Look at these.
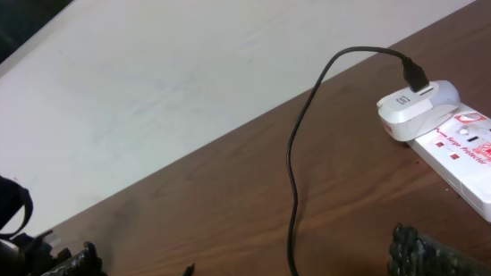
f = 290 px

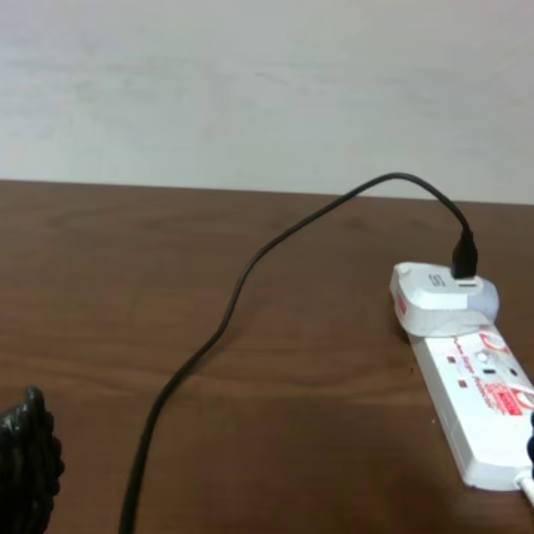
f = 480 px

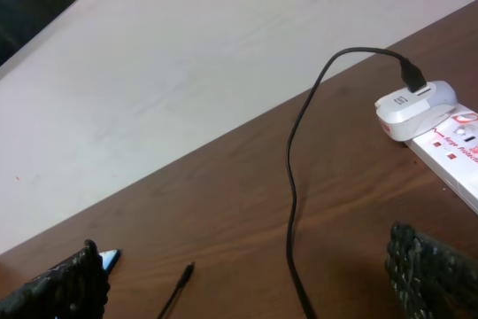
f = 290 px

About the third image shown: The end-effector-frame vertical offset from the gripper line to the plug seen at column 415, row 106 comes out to 1 mm up.
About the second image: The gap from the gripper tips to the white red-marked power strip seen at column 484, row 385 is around 245 mm.
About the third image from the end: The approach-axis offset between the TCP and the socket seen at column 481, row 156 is 144 mm.
